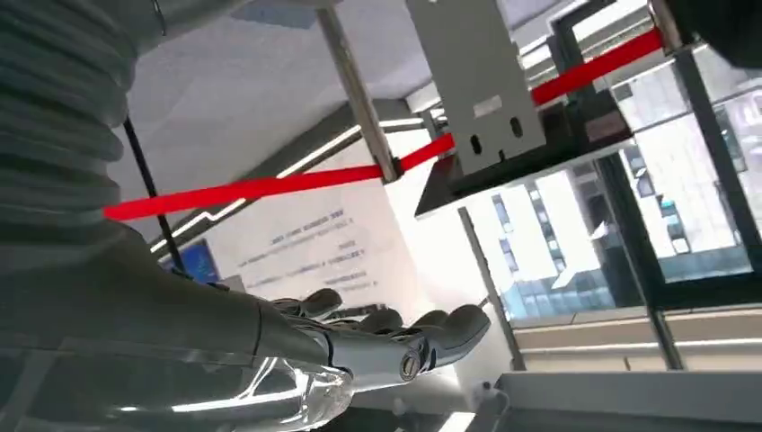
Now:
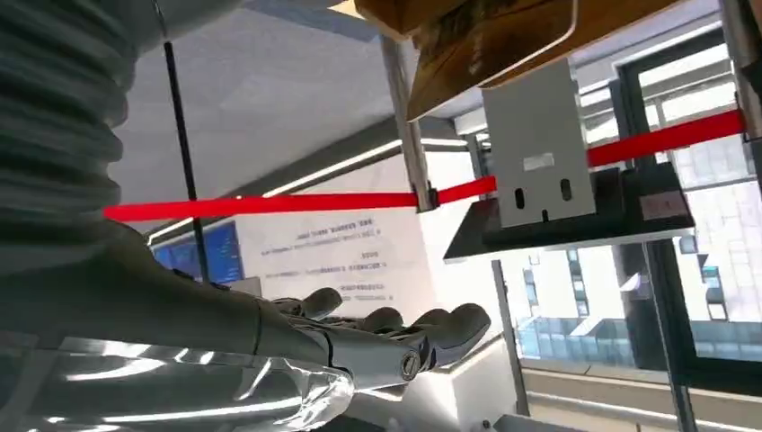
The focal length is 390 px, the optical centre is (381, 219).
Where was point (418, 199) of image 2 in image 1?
[382, 170]
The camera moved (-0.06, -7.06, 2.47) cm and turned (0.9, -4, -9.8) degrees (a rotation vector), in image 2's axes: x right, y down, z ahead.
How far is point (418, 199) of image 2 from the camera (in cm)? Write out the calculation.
Same point in image 1: (382, 170)
Lens distortion: small
Without the rotation = (382, 170) rotated by (-0.9, 4, 9.8) degrees = (417, 179)
Parallax in y = 179 - 199 = -20 px
Pixels from centre = 179 - 219 = -40 px
Depth = (focal length × move down - pixels from centre × move ahead) / parallax = (390 × (-7.06) - (-40) × 2.47) / (-20) = (-2753.4 - (-98.8)) / (-20) = -2654.6 / (-20) = 132.7 cm
